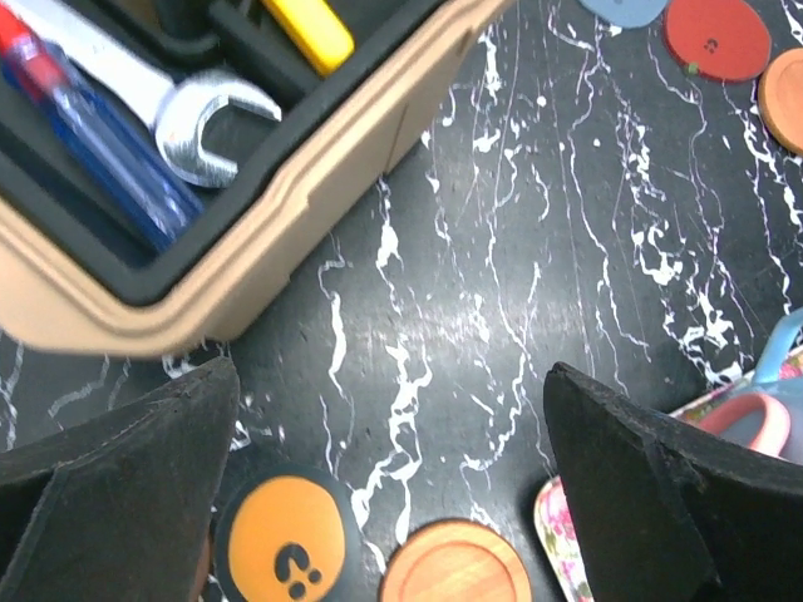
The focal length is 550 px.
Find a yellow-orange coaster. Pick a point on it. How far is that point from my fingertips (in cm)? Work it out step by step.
Where the fingertips would meet: at (389, 371), depth: about 14.9 cm
Yellow-orange coaster: at (457, 563), depth: about 31.8 cm
Forward = object depth - fingertip depth = 31.8 - 14.9 = 16.9 cm
Right of the fingertips: about 3.7 cm
Down from the fingertips: about 13.4 cm
Total distance = sqrt(forward^2 + right^2 + down^2) = sqrt(16.9^2 + 3.7^2 + 13.4^2) = 21.9 cm
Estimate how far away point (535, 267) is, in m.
0.361
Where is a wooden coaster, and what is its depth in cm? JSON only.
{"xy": [715, 31], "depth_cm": 41.1}
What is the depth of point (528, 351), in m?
0.351
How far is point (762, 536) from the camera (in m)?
0.061
